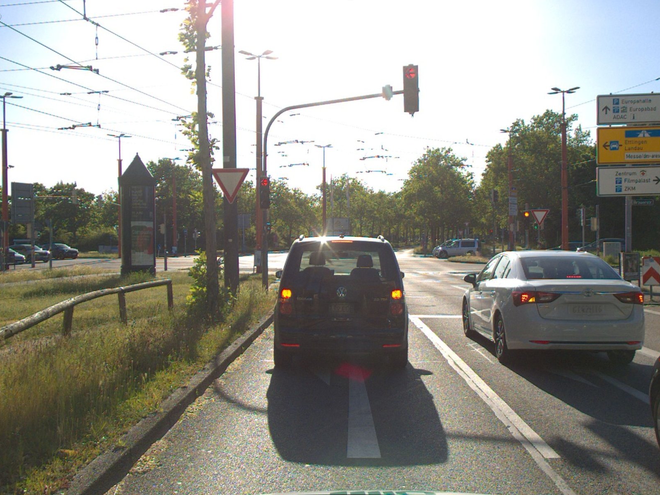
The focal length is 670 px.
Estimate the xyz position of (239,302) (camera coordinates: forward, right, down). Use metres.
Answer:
(13.76, -1.86, 1.07)

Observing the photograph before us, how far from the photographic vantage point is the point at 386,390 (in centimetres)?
721

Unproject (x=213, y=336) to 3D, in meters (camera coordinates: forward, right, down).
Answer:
(9.71, -1.69, 1.23)

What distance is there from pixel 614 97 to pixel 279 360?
59.4 feet

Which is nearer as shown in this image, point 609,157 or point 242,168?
point 242,168

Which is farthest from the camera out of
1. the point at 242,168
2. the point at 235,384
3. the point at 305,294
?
the point at 242,168

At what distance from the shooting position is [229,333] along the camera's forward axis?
10366 millimetres

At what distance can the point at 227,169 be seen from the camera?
1449 cm

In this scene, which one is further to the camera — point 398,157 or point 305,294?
point 398,157

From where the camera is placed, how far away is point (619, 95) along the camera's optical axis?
72.4 feet

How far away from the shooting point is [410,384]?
7.40 meters

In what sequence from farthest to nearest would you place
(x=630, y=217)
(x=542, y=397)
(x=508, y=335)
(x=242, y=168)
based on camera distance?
(x=630, y=217) > (x=242, y=168) > (x=508, y=335) > (x=542, y=397)

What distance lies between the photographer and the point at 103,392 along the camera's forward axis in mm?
6063

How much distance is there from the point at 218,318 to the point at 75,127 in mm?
13189

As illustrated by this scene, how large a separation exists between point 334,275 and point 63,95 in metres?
16.3

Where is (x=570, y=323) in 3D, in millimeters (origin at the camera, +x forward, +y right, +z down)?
(8016, 2920, 883)

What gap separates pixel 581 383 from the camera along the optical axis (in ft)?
24.7

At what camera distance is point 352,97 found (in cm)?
1746

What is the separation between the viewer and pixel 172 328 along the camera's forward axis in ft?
32.8

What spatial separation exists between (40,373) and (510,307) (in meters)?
5.72

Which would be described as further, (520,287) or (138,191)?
(138,191)

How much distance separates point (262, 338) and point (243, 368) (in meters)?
2.44

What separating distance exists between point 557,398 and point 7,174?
51.9 metres
